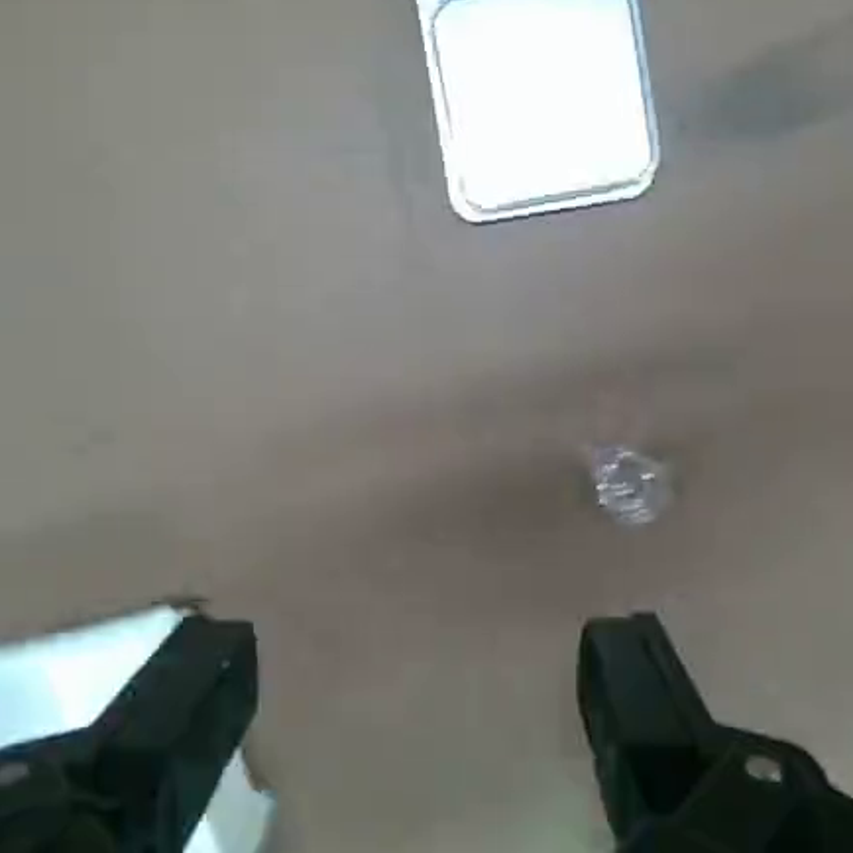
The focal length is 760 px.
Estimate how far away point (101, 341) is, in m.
0.566
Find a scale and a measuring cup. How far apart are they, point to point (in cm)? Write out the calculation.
Scale: at (537, 77), depth ~ 52.1 cm
Measuring cup: at (629, 482), depth ~ 59.9 cm
Offset in the image plane ~ 29.9 cm
Depth offset = 59.9 - 52.1 = 7.8 cm
Total distance = sqrt(offset in the image plane**2 + depth offset**2) = sqrt(29.9**2 + 7.8**2) = 30.9 cm
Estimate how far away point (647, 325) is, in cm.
58.4
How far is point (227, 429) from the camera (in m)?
0.582
